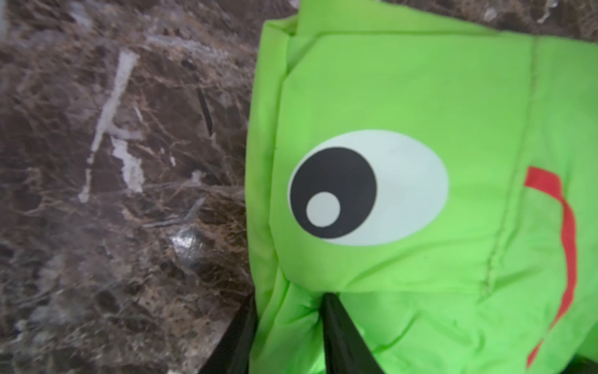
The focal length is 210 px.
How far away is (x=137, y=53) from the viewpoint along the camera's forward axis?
74 millimetres

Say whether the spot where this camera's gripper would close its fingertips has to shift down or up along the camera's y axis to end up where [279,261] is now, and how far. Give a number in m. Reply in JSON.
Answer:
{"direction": "up", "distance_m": 0.022}

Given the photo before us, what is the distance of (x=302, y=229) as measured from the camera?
8.4cm

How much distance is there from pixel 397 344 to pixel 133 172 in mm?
130

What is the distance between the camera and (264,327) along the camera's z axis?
79 millimetres

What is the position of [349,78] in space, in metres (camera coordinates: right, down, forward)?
(0.021, -0.037, 0.078)

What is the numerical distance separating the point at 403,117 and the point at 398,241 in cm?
4.5

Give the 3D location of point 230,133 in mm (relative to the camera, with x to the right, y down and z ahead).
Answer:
(-25, -20, 84)

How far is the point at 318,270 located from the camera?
0.085m

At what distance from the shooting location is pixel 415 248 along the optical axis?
0.085 metres

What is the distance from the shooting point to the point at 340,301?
0.088m

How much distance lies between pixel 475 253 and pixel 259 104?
10.1 cm

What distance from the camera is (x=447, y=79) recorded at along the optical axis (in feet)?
0.260

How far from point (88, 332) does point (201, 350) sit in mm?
46

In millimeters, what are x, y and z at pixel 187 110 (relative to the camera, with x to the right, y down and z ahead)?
(-40, -27, 80)

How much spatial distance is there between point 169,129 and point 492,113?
0.405 ft

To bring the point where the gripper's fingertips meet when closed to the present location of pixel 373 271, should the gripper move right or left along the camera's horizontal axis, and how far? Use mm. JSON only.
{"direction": "right", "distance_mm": 33}

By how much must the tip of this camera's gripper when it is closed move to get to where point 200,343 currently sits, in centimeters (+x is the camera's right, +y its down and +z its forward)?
(-4.3, 1.8, 0.1)

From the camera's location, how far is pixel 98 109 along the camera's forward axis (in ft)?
0.244

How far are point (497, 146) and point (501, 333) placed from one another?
0.076 meters

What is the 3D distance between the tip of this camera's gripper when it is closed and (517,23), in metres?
0.157

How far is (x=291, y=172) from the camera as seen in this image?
82mm
